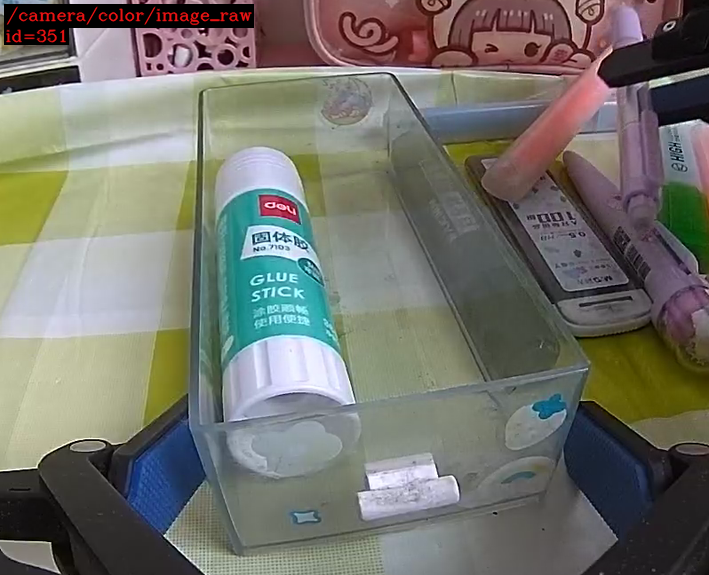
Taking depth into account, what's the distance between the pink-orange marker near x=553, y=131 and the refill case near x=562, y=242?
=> 2.0 inches.
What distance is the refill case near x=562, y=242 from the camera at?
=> 8.5 inches.
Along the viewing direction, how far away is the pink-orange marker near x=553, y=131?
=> 9.5 inches.
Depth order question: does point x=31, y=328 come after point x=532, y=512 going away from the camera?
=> Yes.
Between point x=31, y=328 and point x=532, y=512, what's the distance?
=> 6.2 inches.
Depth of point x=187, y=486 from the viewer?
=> 4.8 inches.
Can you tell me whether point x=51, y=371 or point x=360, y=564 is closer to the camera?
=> Point x=360, y=564.
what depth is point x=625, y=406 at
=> 6.5 inches.
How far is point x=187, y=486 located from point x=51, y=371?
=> 3.2 inches.
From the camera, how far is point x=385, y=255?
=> 8.7 inches.
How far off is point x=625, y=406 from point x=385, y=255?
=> 3.7 inches.
